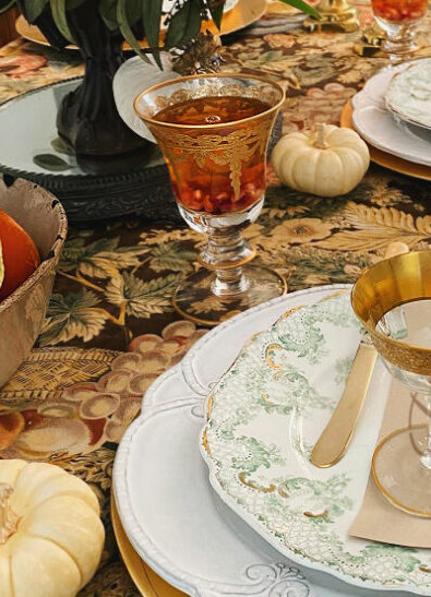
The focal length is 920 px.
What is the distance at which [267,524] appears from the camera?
0.49m

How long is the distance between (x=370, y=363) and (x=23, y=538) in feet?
0.84

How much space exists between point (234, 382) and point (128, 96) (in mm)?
431

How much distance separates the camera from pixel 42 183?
3.10 ft

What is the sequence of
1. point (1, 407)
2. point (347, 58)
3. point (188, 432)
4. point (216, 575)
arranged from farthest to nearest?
point (347, 58) > point (1, 407) > point (188, 432) > point (216, 575)

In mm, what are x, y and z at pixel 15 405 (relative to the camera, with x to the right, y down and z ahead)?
(-150, 81, 711)

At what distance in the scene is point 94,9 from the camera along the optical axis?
932mm

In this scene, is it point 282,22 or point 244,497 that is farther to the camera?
point 282,22

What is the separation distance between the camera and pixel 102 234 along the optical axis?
94cm

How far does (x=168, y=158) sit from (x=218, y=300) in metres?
0.13

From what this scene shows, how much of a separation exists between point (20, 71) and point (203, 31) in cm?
49

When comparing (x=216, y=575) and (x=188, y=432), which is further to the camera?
(x=188, y=432)

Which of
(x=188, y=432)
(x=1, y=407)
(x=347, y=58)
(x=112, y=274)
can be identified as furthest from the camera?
(x=347, y=58)

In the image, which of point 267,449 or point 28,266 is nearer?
point 267,449

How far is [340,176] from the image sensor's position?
0.92 m

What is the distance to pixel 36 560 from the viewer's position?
1.63ft

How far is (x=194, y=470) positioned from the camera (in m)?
0.56

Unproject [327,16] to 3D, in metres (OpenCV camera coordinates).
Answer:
(0.18, -0.44, 1.44)

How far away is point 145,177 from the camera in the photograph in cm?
95

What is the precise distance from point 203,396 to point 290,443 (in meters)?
0.08

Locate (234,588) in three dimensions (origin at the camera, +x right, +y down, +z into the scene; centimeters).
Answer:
(1, 15, 47)

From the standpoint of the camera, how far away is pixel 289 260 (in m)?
0.85

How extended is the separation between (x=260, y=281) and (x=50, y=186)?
0.86ft
